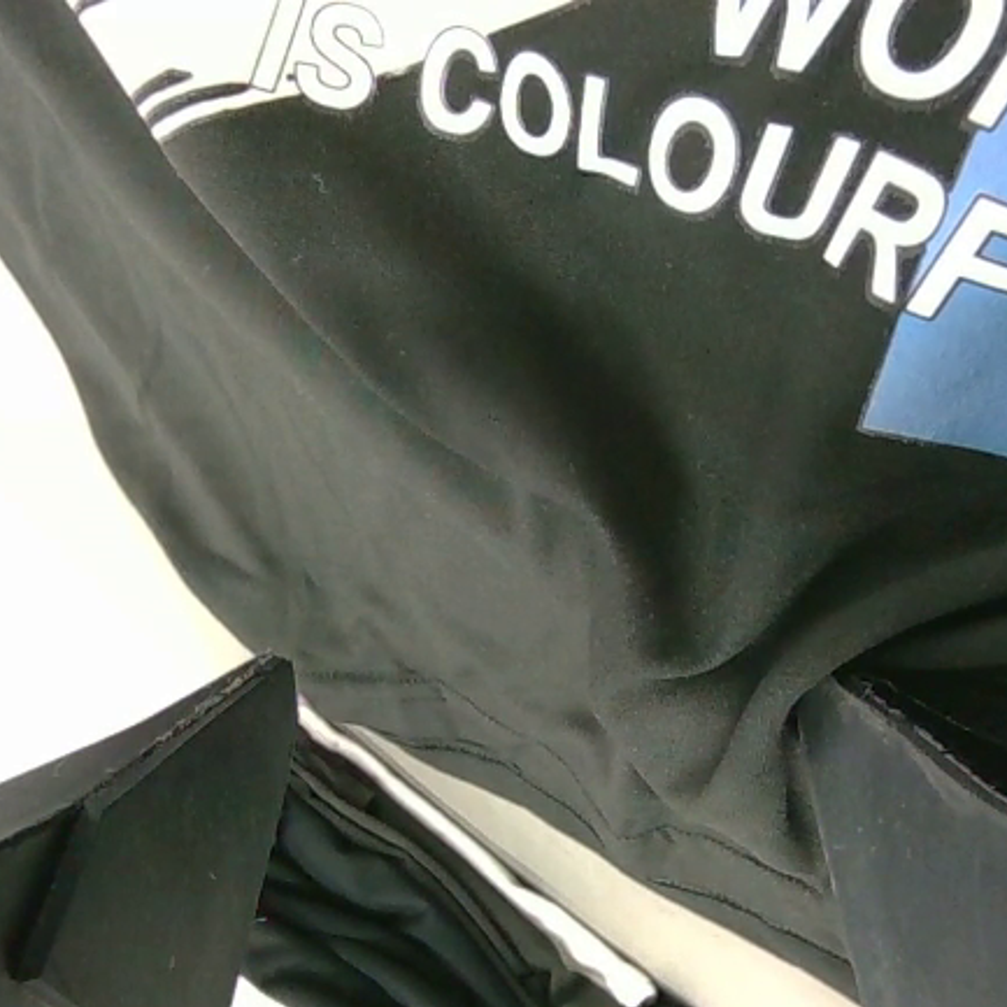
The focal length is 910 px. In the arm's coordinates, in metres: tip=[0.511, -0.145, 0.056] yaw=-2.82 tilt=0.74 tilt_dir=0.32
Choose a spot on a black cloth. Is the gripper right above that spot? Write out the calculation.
Black cloth: at (382, 940)
Going straight down, the gripper lands at: (600, 623)
Offset right in the picture ~ -0.063 m
Offset up in the picture ~ -0.213 m
Picture right, in the arm's axes = (cos(yaw), sin(yaw)) = (cos(-2.82), sin(-2.82)) = (-0.949, -0.316)
Picture up, in the arm's axes = (-sin(yaw), cos(yaw)) = (0.316, -0.949)
Move = offset right * picture right + offset up * picture up = -0.063 * (-0.949, -0.316) + (-0.213) * (0.316, -0.949) = (-0.008, 0.222) m
Target = tip + move = (0.511, -0.145) + (-0.008, 0.222) = (0.503, 0.077) m
Length of the move = sqrt((-0.008)**2 + 0.222**2) = 0.222 m
Lined up (within 0.02 m)? 0.222 >= 0.02, so no
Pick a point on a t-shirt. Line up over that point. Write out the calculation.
T-shirt: at (601, 373)
Going straight down, the gripper lands at: (600, 623)
Offset right in the picture ~ -0.007 m
Offset up in the picture ~ 0.046 m
Picture right, in the arm's axes = (cos(yaw), sin(yaw)) = (cos(-2.82), sin(-2.82)) = (-0.949, -0.316)
Picture up, in the arm's axes = (-sin(yaw), cos(yaw)) = (0.316, -0.949)
Move = offset right * picture right + offset up * picture up = -0.007 * (-0.949, -0.316) + 0.046 * (0.316, -0.949) = (0.021, -0.041) m
Target = tip + move = (0.511, -0.145) + (0.021, -0.041) = (0.532, -0.186) m
Length of the move = sqrt(0.021**2 + (-0.041)**2) = 0.046 m
Lined up to begin with (within 0.02 m)? 0.046 >= 0.02, so no
